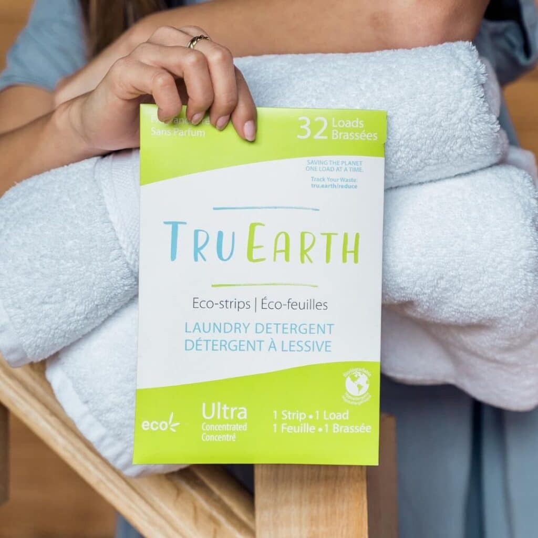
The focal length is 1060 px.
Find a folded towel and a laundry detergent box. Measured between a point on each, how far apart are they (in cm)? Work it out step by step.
Folded towel: pixel (410, 95), depth ≈ 67.5 cm
Laundry detergent box: pixel (260, 290), depth ≈ 65.6 cm
Gap in the image plane ≈ 15.6 cm
Depth gap = 67.5 - 65.6 = 1.9 cm
Total distance = √(gap in the image plane² + depth gap²) = √(15.6² + 1.9²) = 15.7 cm
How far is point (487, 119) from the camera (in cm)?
68.0
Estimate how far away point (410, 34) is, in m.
0.72
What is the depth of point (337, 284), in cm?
65.9
